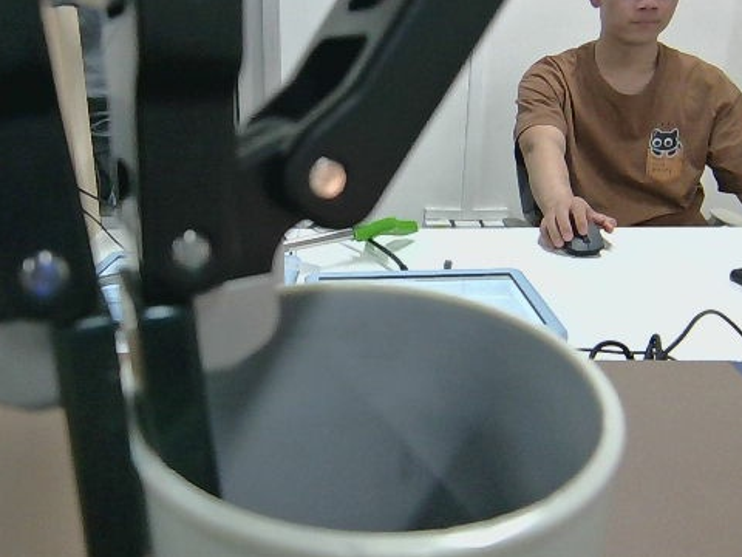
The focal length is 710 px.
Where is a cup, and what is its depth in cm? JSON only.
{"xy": [419, 449], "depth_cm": 15.9}
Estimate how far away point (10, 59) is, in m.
0.078
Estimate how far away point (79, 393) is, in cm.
9.9
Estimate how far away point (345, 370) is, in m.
0.160
